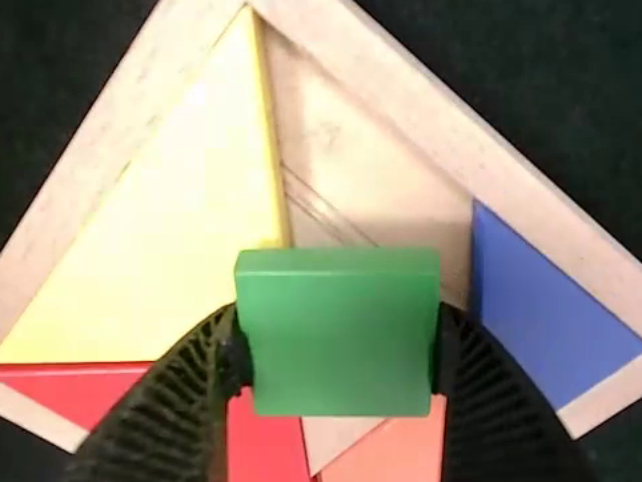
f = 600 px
The distance separating the smaller blue triangle near (534, 316) and the large red triangle near (267, 468) is roughly 3 inches.
The direct distance between the spot at pixel (553, 332) and the large yellow triangle near (168, 254) works out to 3 inches.
The camera is separated from the large yellow triangle near (168, 254) by 5 inches.
Measured from the camera, the large red triangle near (267, 468) is 6 inches away.
The smaller blue triangle near (534, 316) sits 5 inches from the camera.
The segment joining the spot at pixel (362, 211) and the spot at pixel (133, 264) has a length of 2 inches.
The estimated distance from the spot at pixel (345, 389) to the spot at pixel (273, 13) is 3 inches.
From the lens, the spot at pixel (553, 332) is about 5 inches away.
